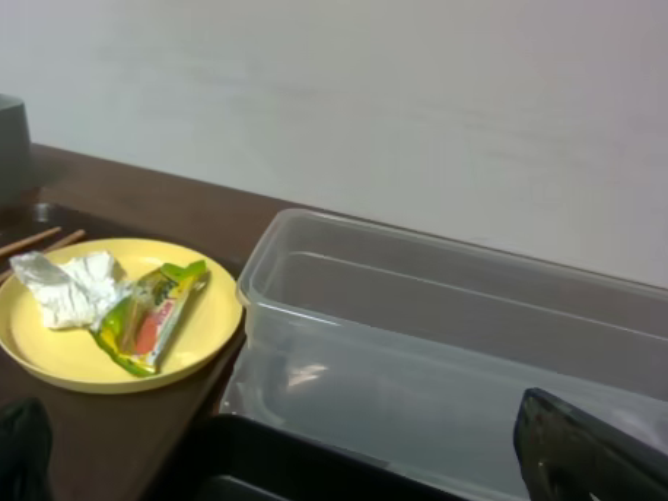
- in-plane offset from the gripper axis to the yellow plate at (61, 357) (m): 0.149 left, then 0.127 down
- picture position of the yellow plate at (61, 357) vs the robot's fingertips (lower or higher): higher
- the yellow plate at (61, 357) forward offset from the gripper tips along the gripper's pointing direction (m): 0.200
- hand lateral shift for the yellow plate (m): 0.149 left
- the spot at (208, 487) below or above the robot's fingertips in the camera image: below
